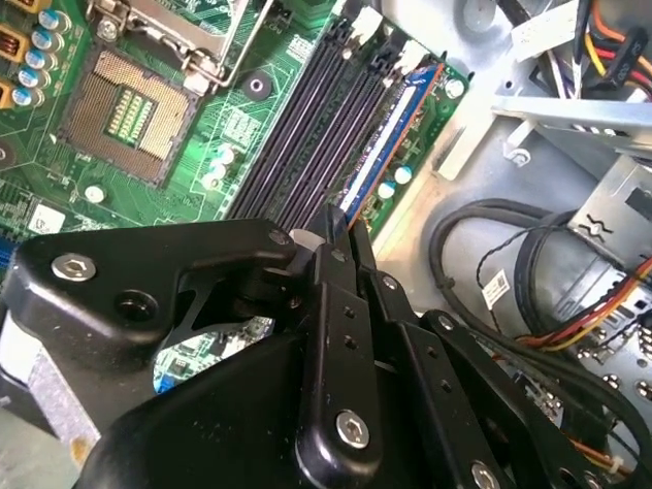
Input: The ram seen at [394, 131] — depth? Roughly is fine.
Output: 0.16 meters
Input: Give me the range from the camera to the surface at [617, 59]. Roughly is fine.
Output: 0.16 meters
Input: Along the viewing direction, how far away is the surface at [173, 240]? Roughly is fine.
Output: 0.09 meters
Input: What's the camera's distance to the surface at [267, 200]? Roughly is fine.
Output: 0.18 meters
